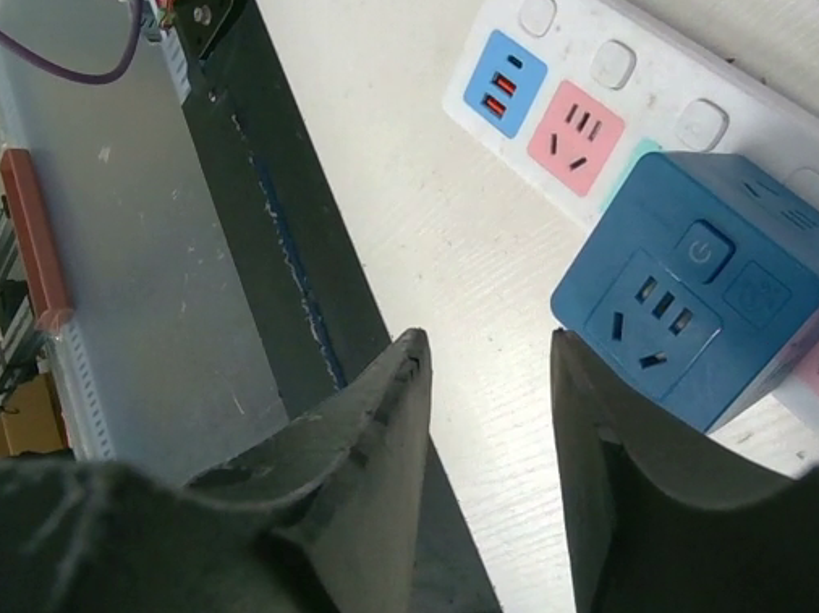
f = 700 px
**If someone said the camera shows the blue cube plug at 712,277 on the gripper's left, would you agree or disagree?**
disagree

**If the gripper moves left in the camera's view, relative to the blue cube plug at 712,277 is it heading toward it or away from it?**
away from it

